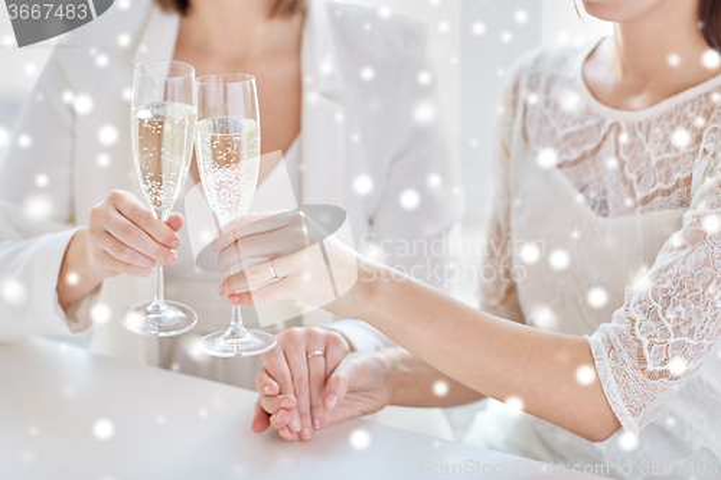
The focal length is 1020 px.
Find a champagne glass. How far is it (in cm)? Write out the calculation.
Position in the image: (231, 180)
Edges: (228, 74), (237, 353)
Span in pixels = √((237 - 228)² + (353 - 74)²) = 279 px
True span ≈ 22.0 cm
Distance from the camera = focal length × true span / span in pixels = 1020 × 22.0 / 279 = 80.4 cm
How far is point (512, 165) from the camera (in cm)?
114.1
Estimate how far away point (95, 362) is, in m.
0.99
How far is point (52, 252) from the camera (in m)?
1.03
